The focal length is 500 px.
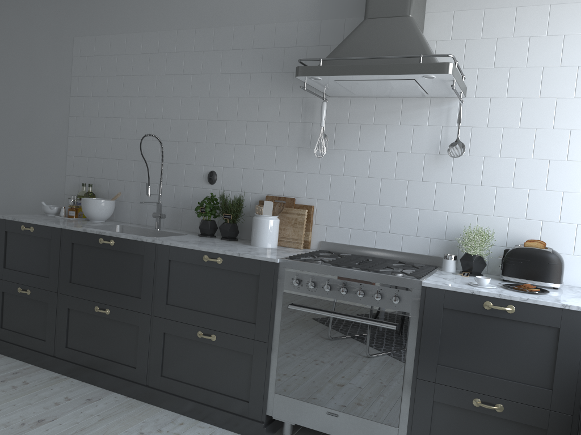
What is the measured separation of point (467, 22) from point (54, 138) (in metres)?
3.43

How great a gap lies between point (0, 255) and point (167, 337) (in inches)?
63.6

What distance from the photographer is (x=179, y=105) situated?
3.78 metres

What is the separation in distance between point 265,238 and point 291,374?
87 cm

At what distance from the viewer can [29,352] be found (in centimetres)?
362

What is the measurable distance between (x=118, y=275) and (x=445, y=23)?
2554 mm

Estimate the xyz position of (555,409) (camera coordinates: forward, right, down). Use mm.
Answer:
(2190, 1152, 839)

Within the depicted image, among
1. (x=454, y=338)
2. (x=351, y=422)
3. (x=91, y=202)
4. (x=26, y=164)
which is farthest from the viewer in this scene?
(x=26, y=164)

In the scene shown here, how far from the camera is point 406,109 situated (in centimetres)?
306

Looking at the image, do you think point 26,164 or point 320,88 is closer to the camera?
point 320,88

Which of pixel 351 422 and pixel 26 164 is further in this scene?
pixel 26 164

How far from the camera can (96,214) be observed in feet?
12.6

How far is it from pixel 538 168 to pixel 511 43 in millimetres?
715

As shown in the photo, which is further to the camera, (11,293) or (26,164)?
(26,164)

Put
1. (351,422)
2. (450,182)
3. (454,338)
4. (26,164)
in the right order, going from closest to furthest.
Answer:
1. (454,338)
2. (351,422)
3. (450,182)
4. (26,164)

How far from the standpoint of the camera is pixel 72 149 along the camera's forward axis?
14.0 feet

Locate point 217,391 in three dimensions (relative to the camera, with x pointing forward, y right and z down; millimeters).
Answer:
(2956, -428, 1025)

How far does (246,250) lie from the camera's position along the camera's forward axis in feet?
9.90

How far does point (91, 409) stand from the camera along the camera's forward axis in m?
3.01

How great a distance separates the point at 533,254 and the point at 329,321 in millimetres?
1096

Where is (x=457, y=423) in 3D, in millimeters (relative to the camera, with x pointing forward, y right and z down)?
(2378, 787, 977)

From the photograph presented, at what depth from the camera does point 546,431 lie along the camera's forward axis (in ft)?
7.27

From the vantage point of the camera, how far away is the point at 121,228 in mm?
3823
